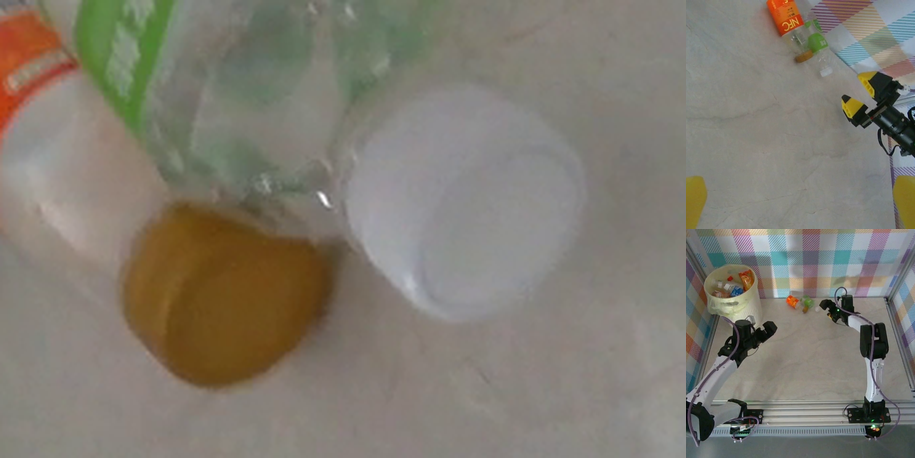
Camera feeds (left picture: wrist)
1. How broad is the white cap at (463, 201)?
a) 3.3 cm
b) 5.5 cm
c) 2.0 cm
a)
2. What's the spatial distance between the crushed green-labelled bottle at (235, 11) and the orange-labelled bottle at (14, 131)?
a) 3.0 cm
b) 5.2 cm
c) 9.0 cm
c)
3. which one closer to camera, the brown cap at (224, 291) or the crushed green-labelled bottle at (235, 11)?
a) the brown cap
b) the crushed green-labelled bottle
b)
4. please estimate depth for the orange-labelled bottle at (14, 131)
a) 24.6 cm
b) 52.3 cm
a)
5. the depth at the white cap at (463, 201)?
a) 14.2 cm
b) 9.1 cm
a)
